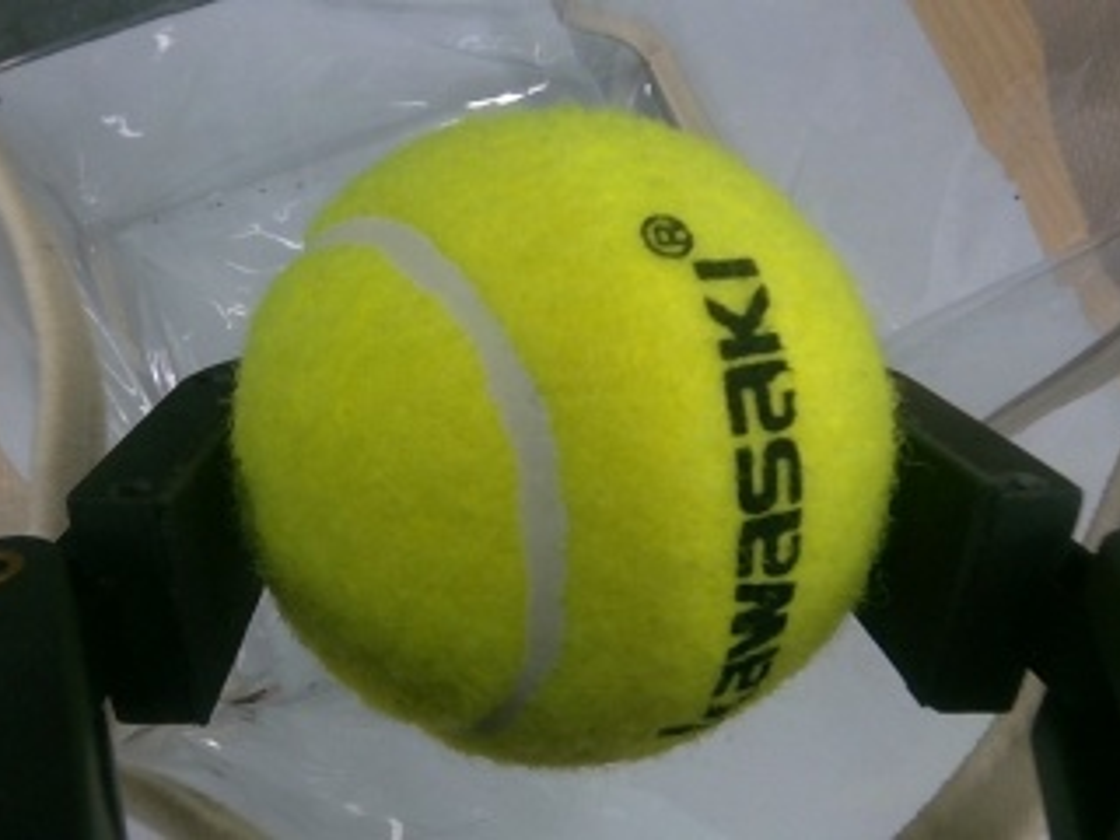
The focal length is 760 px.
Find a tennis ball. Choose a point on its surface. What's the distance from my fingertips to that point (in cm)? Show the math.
Where the fingertips would meet: pixel (541, 478), depth ≈ 11.2 cm
Tennis ball: pixel (561, 439), depth ≈ 6.1 cm
Forward = object depth - fingertip depth = 6.1 - 11.2 = -5.1 cm
Right of the fingertips ≈ -0.3 cm
Down from the fingertips ≈ -0.7 cm
Distance = √(forward² + right² + down²) = √((-5.1)² + (-0.3)² + (-0.7)²) = 5.2 cm
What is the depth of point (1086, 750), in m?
0.07
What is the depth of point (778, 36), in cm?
30.8
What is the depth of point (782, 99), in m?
0.30
